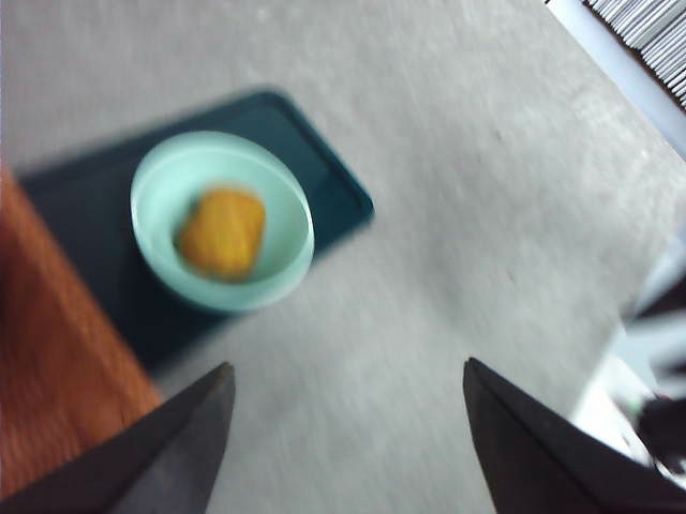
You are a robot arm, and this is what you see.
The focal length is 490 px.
To be horizontally centred in the wrist-camera photo, does the brownish-orange fruit need to move right or left? Format: JSON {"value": "right"}
Which side of the dark rectangular tray at (79,195) is the teal-green bowl at (191,163) on in the image, left or right? Format: JSON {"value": "right"}
